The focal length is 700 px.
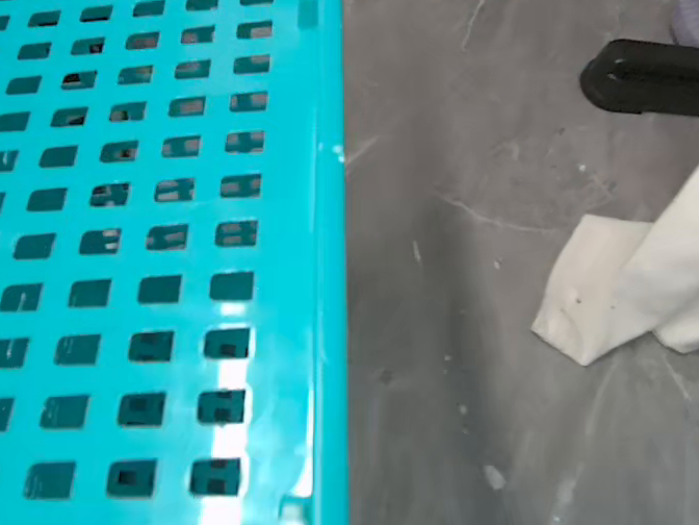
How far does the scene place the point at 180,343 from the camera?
134 millimetres

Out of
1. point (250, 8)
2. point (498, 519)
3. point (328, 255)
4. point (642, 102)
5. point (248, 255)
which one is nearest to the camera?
point (328, 255)

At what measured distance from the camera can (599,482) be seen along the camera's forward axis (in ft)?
1.319

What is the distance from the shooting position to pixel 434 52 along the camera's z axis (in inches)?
20.15

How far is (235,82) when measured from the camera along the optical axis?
0.164 metres

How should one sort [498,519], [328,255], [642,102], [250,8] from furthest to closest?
[642,102] > [498,519] > [250,8] > [328,255]

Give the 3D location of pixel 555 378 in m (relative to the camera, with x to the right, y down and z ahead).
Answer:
(0.119, 0.061, 0.422)

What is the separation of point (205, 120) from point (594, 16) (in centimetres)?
49.4

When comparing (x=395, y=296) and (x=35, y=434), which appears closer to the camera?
(x=35, y=434)

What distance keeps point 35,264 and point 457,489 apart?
0.288 metres

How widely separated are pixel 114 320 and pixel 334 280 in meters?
0.051

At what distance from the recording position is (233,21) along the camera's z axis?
0.174 m

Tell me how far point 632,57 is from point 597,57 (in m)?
0.023

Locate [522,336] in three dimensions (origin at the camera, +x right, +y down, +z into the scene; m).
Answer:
(0.102, 0.039, 0.428)

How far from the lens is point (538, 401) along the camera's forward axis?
0.414m

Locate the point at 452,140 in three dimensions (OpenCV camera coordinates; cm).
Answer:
(7.0, -8.0, 48.1)

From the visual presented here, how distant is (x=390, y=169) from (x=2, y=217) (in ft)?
1.071

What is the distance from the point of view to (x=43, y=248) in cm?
15.3

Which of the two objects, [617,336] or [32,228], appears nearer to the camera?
[32,228]

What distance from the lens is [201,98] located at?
0.537ft

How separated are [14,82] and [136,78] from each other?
34 mm

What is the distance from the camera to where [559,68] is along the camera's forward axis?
53.3 cm
